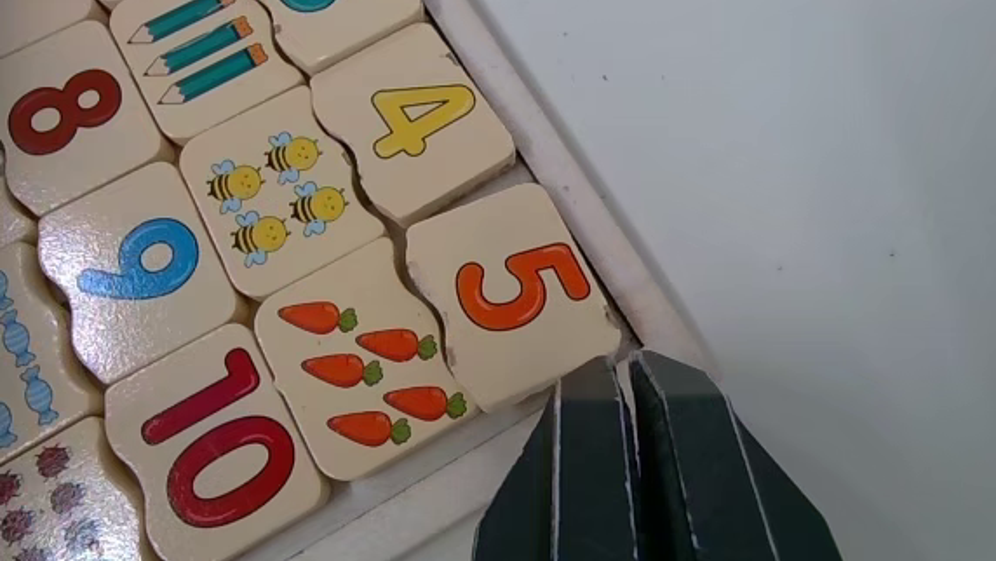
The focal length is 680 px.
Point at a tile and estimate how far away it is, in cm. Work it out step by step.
Location: (427, 138)
Endpoints: (358, 156), (472, 83)
Size in the image = √((472 - 358)² + (156 - 83)²) = 135 px
Actual size ≈ 2.5 cm
Distance from the camera = focal length × actual size / size in the image = 680 × 2.5 / 135 = 12.6 cm
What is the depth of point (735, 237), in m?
0.120
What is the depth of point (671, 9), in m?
0.133
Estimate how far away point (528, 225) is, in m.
0.118
